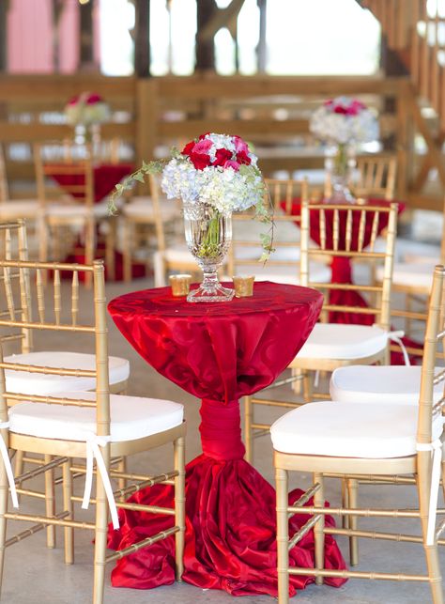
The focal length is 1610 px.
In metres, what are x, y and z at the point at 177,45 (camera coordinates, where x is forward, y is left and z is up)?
(16.52, 0.46, 2.62)

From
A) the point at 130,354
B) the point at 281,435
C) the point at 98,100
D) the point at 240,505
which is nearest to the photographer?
the point at 281,435

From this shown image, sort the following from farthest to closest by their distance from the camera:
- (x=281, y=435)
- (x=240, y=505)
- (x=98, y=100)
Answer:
1. (x=98, y=100)
2. (x=240, y=505)
3. (x=281, y=435)

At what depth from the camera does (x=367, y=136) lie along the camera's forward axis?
871cm

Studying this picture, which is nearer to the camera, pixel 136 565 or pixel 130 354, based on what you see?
pixel 136 565

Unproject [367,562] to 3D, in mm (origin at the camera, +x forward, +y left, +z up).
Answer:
(4736, -426, -763)

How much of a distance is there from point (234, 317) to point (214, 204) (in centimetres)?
46

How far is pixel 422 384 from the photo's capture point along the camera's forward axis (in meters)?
3.90

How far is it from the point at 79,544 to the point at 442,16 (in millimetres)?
9482

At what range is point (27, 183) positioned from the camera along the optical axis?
52.9ft

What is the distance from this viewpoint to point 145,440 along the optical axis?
4209mm

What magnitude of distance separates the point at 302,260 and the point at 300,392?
3.86 feet

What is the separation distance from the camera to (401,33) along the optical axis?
13.6 m

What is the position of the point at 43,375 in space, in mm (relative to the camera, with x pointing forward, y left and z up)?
(4999, 554, -227)

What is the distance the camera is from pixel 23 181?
15.3 meters

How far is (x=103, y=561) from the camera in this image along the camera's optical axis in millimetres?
4082

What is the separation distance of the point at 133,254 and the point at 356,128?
5.25 metres

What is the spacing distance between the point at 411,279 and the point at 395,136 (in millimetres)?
7444

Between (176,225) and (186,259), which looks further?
(176,225)

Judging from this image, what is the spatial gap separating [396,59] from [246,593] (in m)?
11.1

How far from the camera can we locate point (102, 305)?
13.0ft

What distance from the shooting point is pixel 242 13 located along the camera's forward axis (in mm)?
16814
